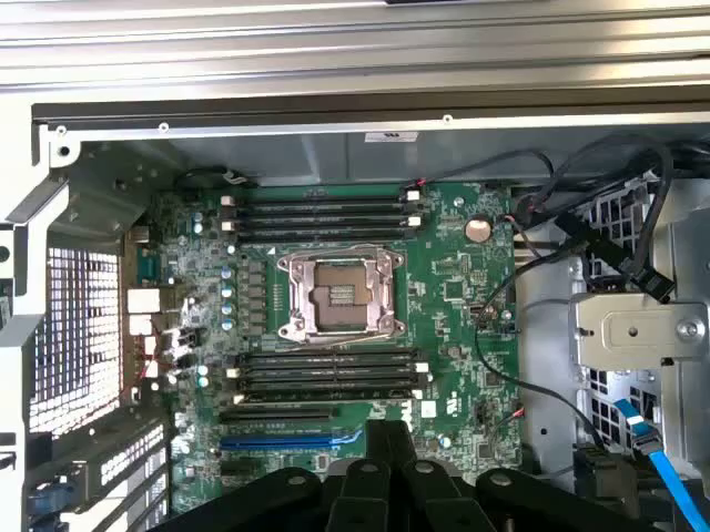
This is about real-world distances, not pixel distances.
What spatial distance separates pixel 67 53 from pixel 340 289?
323 mm

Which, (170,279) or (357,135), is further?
(170,279)

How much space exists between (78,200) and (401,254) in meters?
0.23

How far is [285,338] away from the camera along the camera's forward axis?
35.5 centimetres

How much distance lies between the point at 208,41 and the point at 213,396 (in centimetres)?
31.0

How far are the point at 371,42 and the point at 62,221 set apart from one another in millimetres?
294

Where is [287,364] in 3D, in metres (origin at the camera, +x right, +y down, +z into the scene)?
(-0.053, 0.075, 0.352)

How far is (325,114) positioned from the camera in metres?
0.21

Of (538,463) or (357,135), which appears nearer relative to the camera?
(357,135)

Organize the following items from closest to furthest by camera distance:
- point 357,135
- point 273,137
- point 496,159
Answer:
point 273,137, point 357,135, point 496,159

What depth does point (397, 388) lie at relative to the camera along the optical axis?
0.34 metres

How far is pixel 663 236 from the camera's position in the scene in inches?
11.03

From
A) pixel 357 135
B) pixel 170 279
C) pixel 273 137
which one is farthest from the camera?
pixel 170 279

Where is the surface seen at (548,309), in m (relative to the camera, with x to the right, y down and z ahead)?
(0.165, 0.033, 0.368)

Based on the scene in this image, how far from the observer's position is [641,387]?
29.5cm

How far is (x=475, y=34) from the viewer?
0.39 m

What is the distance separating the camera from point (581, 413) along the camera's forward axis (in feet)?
1.16

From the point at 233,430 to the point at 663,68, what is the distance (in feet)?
1.60

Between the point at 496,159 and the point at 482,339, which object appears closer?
the point at 496,159

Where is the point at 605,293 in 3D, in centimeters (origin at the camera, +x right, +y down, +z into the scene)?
(16.4, 1.4, 28.3)

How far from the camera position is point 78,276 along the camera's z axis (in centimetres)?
27.2

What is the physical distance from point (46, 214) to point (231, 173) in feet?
0.43

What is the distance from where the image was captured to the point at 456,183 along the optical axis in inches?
14.18
